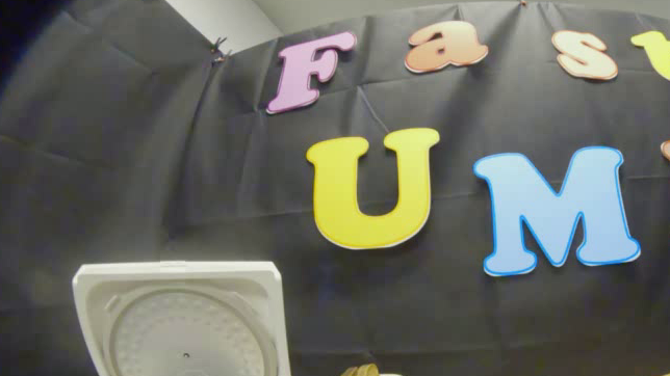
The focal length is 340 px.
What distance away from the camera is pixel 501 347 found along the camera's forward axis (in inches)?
23.38

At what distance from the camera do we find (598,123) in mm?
646

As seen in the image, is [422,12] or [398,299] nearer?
[398,299]

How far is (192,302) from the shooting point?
32.8 cm

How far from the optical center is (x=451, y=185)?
2.516ft

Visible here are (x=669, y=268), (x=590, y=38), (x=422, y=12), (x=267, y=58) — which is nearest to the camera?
(x=669, y=268)

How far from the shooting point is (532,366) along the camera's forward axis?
0.549 m

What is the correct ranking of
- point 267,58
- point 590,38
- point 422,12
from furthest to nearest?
point 267,58, point 422,12, point 590,38

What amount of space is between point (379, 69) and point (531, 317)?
2.962 feet

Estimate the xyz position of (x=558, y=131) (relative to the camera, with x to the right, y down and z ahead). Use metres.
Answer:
(0.536, -0.190, 0.690)

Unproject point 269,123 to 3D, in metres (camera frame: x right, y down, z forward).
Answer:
(-0.216, -0.235, 1.036)

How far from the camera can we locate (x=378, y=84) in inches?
37.57

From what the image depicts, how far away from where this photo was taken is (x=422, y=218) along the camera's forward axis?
763 millimetres

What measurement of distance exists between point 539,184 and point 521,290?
0.288 metres

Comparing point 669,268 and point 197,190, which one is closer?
point 669,268

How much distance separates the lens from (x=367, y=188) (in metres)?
0.851

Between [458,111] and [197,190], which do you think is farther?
[197,190]

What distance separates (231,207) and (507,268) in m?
0.775

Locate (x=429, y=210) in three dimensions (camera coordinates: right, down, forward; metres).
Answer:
(0.223, 0.059, 0.766)

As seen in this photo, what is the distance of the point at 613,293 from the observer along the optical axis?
51.2 centimetres

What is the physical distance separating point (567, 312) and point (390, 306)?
0.422m

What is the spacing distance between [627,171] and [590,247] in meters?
0.252

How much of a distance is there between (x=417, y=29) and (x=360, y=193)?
2.232 feet
